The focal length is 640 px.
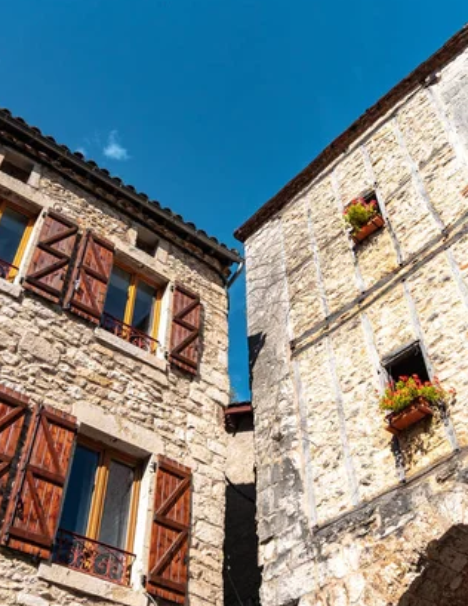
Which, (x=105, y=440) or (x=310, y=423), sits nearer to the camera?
(x=105, y=440)

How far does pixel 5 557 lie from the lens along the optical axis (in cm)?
474

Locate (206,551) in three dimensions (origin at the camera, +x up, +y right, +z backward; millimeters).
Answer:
(-2357, -259, -6016)

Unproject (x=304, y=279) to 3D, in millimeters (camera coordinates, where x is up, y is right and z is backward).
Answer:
(316, 950, -8687)

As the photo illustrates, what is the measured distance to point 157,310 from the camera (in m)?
7.84

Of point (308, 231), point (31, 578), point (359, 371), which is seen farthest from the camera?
point (308, 231)

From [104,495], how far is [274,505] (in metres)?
2.03

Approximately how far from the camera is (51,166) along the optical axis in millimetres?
7911

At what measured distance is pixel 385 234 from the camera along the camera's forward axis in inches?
306

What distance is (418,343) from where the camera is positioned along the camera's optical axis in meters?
6.41

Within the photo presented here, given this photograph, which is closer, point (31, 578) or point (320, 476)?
point (31, 578)

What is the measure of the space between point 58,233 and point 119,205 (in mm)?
1349

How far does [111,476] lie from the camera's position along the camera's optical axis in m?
5.95

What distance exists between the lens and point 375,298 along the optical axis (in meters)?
7.27

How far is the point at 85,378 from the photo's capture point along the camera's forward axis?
20.5 feet

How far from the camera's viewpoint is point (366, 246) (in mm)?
7961

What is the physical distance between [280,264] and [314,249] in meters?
0.71

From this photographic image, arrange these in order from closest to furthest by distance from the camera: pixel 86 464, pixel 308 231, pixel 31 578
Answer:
1. pixel 31 578
2. pixel 86 464
3. pixel 308 231

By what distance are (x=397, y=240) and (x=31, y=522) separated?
4.96 m

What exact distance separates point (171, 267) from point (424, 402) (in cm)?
382

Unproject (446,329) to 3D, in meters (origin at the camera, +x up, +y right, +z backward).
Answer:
(-0.26, 2.07, -6.24)

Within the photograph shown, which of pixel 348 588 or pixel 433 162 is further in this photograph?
pixel 433 162

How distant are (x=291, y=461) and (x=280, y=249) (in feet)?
12.1
